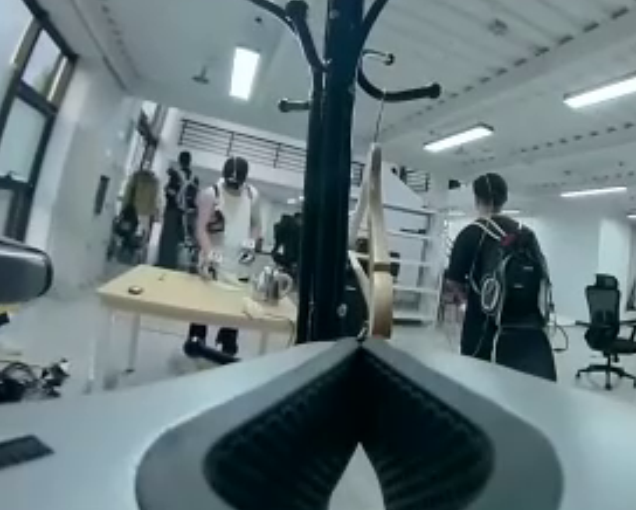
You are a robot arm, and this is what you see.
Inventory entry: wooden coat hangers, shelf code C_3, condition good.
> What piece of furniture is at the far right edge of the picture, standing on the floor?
It is a black office chair on a wheeled base.
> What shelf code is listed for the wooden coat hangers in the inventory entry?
The listed shelf code is C_3.
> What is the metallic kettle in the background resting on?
The kettle is resting on a light wood-coloured table.
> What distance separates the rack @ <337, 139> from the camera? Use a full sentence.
The rack @ <337, 139> sits 0.36m from the camera.
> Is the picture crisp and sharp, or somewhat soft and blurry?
The picture is somewhat soft and blurry, with little fine detail.
